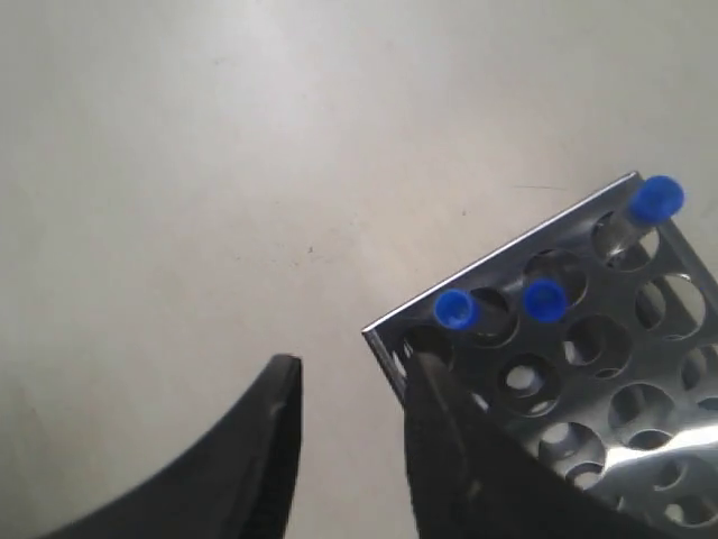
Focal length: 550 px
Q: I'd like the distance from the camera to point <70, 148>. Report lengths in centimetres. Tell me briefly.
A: From the viewpoint of this photo, point <70, 148> is 32.8 cm away.
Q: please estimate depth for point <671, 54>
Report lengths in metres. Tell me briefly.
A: In this image, the depth of point <671, 54> is roughly 0.258 m.
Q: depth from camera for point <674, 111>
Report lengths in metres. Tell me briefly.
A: The camera sees point <674, 111> at a depth of 0.255 m.
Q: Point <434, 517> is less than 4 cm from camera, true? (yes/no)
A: no
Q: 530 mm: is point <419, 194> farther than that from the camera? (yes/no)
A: no
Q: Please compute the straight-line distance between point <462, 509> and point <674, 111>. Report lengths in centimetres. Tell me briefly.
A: The 3D distance between point <462, 509> and point <674, 111> comes to 24.6 cm.
